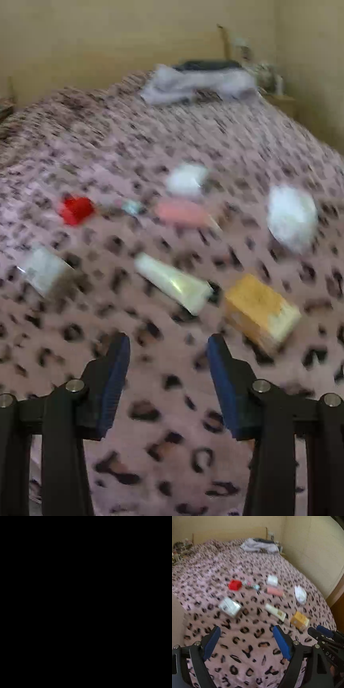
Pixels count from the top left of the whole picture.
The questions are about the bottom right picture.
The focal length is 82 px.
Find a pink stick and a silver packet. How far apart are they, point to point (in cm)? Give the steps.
Pink stick: at (274, 591), depth ≈ 39.9 cm
Silver packet: at (230, 606), depth ≈ 31.8 cm
Offset across the image ≈ 22.2 cm
Depth offset = 39.9 − 31.8 = 8.1 cm
Distance = √(offset across the image² + depth offset²) = √(22.2² + 8.1²) = 23.6 cm
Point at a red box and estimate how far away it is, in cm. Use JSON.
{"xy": [234, 585], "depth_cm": 38.9}
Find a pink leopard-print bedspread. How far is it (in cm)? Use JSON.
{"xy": [249, 648], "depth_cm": 26.1}
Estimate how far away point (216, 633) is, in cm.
10.2
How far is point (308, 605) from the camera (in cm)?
39.9
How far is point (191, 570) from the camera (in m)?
0.58
